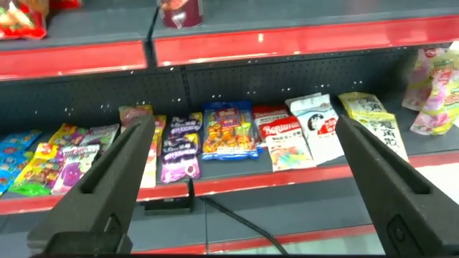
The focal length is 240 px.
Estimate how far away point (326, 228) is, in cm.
92.9
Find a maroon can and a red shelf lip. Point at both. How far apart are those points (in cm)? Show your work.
Maroon can: pixel (181, 11), depth ≈ 34.2 cm
Red shelf lip: pixel (324, 39), depth ≈ 36.3 cm
Difference in the image plane ≈ 22.0 cm
Depth difference = 36.3 − 34.2 = 2.1 cm
Straight-line distance = √(difference in the image plane² + depth difference²) = √(22.0² + 2.1²) = 22.1 cm
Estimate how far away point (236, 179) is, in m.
0.643
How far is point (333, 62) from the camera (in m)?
0.760
